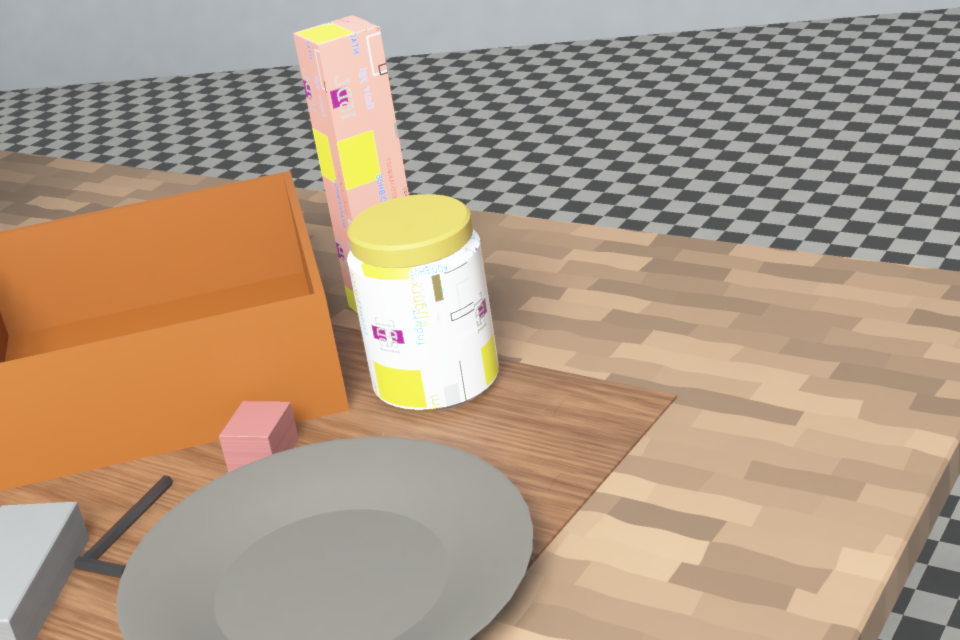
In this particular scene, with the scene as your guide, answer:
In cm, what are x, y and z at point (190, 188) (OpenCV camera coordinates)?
(-25.5, -11.6, 127.6)

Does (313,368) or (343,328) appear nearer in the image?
(313,368)

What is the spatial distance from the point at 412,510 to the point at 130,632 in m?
0.166

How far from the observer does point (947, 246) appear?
7.911 ft

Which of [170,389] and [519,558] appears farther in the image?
[170,389]

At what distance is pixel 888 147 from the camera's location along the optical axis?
2793 mm

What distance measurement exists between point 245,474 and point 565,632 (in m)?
0.222

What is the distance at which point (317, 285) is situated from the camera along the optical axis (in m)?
0.882

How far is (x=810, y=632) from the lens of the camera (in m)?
0.680

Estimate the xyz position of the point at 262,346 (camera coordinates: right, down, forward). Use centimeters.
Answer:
(-13.1, 1.6, 87.4)

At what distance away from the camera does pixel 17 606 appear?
0.732 metres

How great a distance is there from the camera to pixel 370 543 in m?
0.776

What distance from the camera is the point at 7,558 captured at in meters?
0.769

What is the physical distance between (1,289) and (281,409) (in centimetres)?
29.4

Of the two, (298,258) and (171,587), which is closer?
(171,587)

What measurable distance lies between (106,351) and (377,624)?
0.255 metres

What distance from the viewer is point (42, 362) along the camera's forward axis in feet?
2.783
